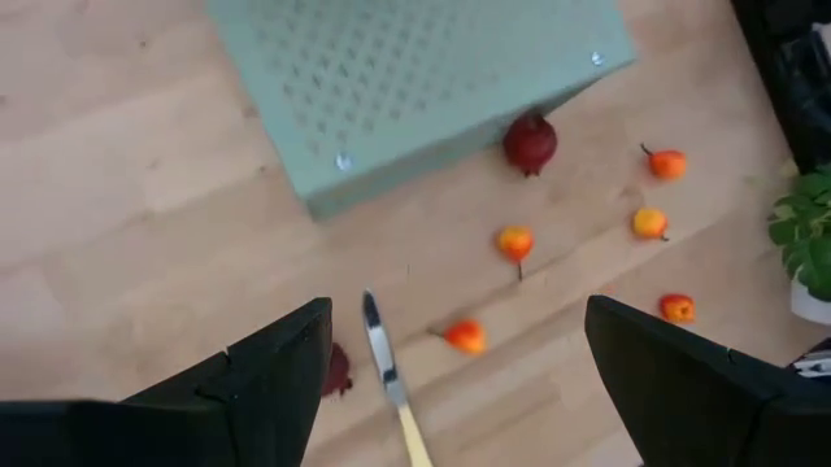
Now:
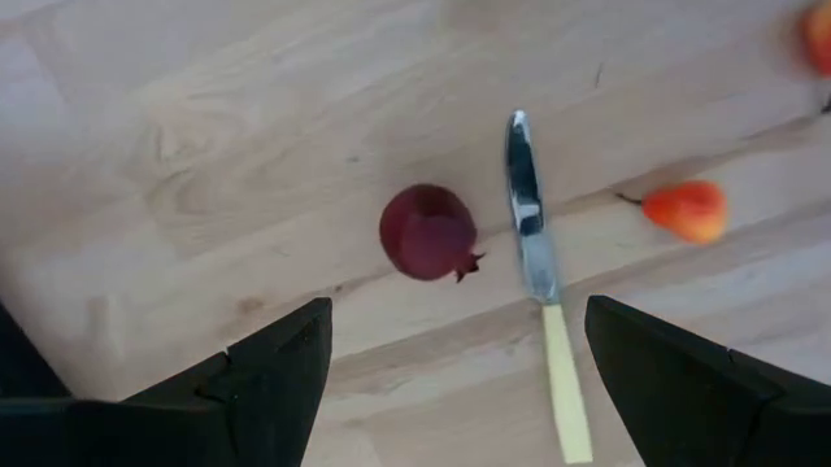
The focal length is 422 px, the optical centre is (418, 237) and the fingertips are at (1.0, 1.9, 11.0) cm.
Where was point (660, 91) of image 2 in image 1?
[438, 275]
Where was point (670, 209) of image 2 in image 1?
[459, 337]
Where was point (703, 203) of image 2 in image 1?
[476, 331]
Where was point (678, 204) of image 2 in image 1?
[462, 334]
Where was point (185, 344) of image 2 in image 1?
out of view
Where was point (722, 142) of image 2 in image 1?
[476, 297]
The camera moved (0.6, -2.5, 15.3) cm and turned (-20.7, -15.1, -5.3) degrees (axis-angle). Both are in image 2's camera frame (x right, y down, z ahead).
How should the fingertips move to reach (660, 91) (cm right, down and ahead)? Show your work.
In image 1: (438, 275)
Lens distortion: small
Corrected for the turn = (438, 275) rotated by (20.7, 15.1, 5.3) degrees = (561, 124)
Disparity in x = 561 - 660 = -99 px
Pixels from centre = 561 - 418 = 143 px
Depth = (focal length × move right - pixels from centre × move ahead) / disparity = (422 × 0.6 - 143 × 15.3) / (-99) = (253.2 - 2187.9) / (-99) = -1934.7 / (-99) = 19.5 cm
Right of the camera ≈ 11.3 cm
Down from the camera ≈ -6.9 cm
Offset = (right, down, depth) - fingertips = (11.3, -6.9, 19.5) - (1.0, 1.9, 11.0) = (10.3, -8.8, 8.5) cm
If I closed now, would that point be between the fingertips? no
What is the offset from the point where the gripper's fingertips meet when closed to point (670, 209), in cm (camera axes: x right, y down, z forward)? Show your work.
In image 1: (459, 337)
Lens distortion: small
Corrected for the turn = (459, 337) rotated by (20.7, 15.1, 5.3) degrees = (573, 192)
Disparity in x = 573 - 670 = -97 px
Pixels from centre = 573 - 418 = 155 px
Depth = (focal length × move right - pixels from centre × move ahead) / disparity = (422 × 0.6 - 155 × 15.3) / (-97) = (253.2 - 2371.5) / (-97) = -2118.3 / (-97) = 21.8 cm
Right of the camera = (x - centre x) × depth / focal length = (670 - 418) × 21.8 / 422 = 13.0 cm
Down from the camera = (y - centre y) × depth / focal length = (209 - 237) × 21.8 / 422 = -1.4 cm
Offset = (right, down, depth) - fingertips = (13.0, -1.4, 21.8) - (1.0, 1.9, 11.0) = (12.0, -3.3, 10.8) cm
If I closed now, would that point be between the fingertips? no
